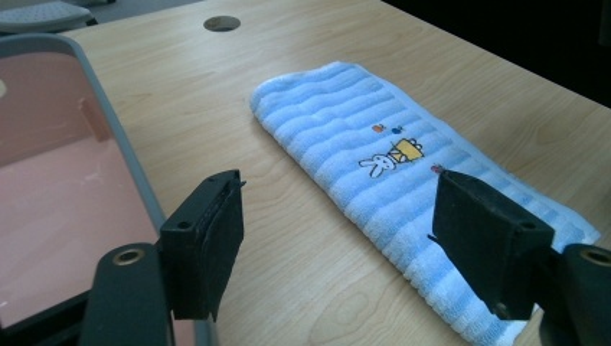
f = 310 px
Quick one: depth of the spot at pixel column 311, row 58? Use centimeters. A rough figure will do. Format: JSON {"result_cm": 37}
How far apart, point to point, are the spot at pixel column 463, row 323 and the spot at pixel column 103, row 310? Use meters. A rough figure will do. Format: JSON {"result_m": 0.18}
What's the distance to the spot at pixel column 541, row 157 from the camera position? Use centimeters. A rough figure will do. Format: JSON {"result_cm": 28}
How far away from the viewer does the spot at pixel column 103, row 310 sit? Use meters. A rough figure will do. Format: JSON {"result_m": 0.05}
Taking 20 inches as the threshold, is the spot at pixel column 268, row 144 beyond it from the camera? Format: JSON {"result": false}
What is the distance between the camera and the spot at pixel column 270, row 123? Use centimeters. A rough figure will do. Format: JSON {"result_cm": 27}
